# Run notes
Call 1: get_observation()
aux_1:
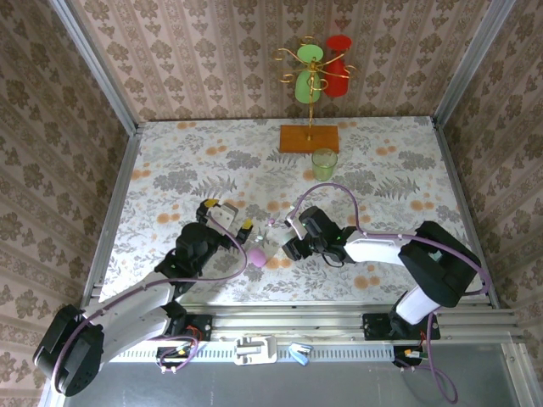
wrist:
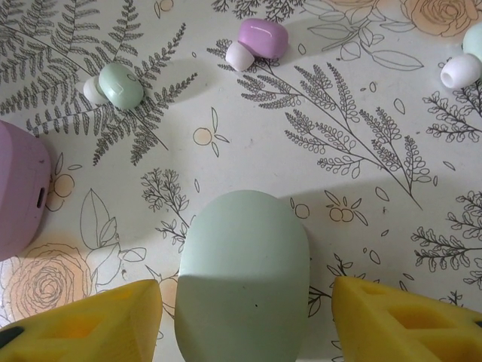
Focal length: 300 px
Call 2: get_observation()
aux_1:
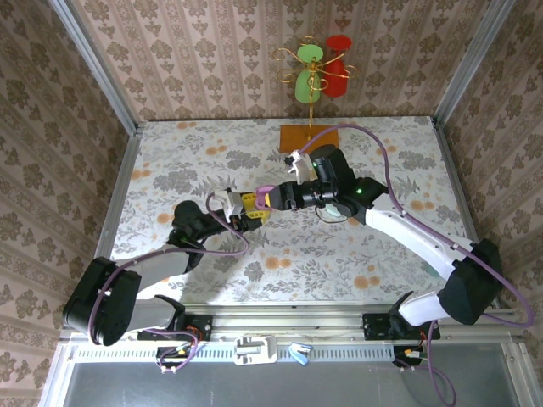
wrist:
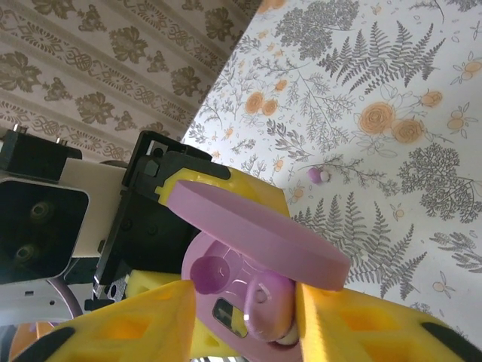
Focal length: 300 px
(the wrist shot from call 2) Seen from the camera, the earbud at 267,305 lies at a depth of 9.2 cm.
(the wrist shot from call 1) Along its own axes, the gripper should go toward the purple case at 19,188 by 8.8 cm left and 2.1 cm up.
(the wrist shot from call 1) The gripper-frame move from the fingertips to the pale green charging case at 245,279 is 0.1 cm left, 1.2 cm up and 0.6 cm back.
